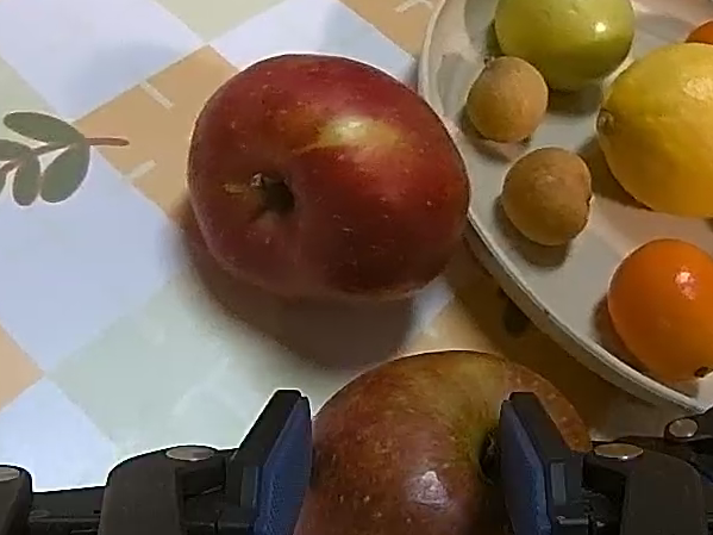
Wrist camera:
Prompt: If a box is put right beside the dark red apple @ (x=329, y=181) on its left-hand side in the picture, is it horizontally closer to the lemon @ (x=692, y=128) than the dark red apple is?
Response: no

Prompt: If a pointer moved straight across the picture from left to right, would it pass the lemon before the dark red apple?
Response: no

